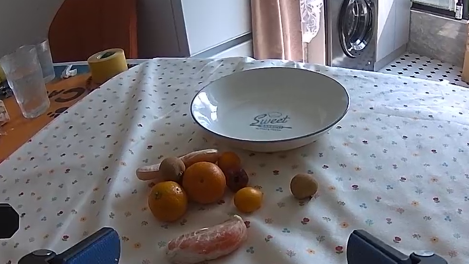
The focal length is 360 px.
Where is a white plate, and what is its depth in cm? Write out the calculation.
Position in the image: (212, 112)
Opposite edges: (191, 115), (350, 102)
Size in pixels = √((350 - 191)² + (115 - 102)²) = 160 px
Actual size ≈ 20.2 cm
Distance from the camera = focal length × actual size / size in pixels = 360 × 20.2 / 160 = 45.5 cm
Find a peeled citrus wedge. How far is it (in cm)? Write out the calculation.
Position in the image: (207, 241)
Opposite edges: (168, 258), (246, 229)
Size in pixels = √((246 - 168)² + (258 - 229)²) = 83 px
Actual size ≈ 7.3 cm
Distance from the camera = focal length × actual size / size in pixels = 360 × 7.3 / 83 = 31.7 cm
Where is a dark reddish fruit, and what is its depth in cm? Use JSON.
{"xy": [237, 179], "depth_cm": 36.8}
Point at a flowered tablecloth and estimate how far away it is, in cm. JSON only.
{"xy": [388, 174], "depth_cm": 36.5}
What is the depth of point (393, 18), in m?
2.26
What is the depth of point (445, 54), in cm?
241.1
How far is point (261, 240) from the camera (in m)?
0.31
